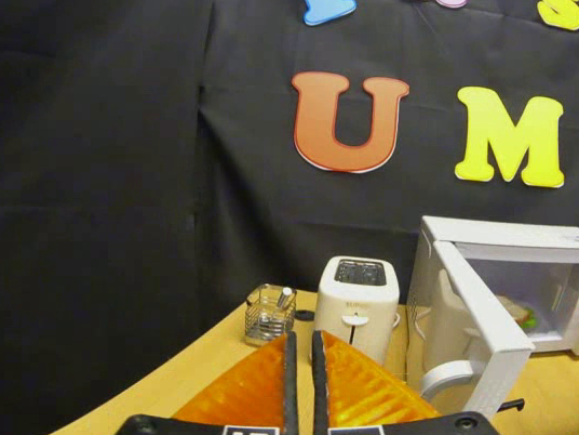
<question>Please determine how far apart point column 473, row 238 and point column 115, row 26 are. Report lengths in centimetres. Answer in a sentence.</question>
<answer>The distance of point column 473, row 238 from point column 115, row 26 is about 87 centimetres.</answer>
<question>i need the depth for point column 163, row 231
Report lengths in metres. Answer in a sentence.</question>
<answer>In camera coordinates, point column 163, row 231 has a depth of 0.83 metres.</answer>
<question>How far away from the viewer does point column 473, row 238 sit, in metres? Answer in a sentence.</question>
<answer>From where the picture was taken, point column 473, row 238 is about 0.49 metres away.</answer>
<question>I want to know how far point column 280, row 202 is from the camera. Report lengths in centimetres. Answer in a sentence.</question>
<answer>The camera is separated from point column 280, row 202 by 89 centimetres.</answer>
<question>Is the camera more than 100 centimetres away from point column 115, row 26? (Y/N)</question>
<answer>N.</answer>
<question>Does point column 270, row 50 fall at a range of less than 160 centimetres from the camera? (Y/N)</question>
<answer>Y.</answer>
